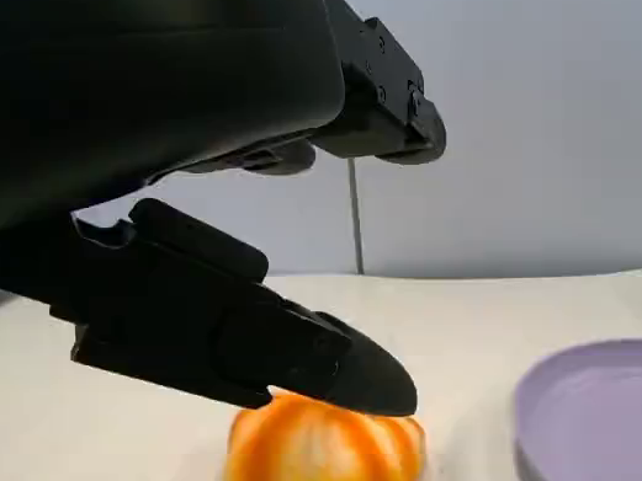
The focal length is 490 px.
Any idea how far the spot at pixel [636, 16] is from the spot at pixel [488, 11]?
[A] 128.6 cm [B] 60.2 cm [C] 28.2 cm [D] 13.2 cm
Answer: D
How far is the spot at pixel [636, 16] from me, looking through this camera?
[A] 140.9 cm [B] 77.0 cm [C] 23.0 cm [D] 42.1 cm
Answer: D
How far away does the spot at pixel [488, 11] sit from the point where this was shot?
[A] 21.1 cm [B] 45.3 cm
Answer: B
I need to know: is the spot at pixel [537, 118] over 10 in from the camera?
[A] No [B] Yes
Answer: B
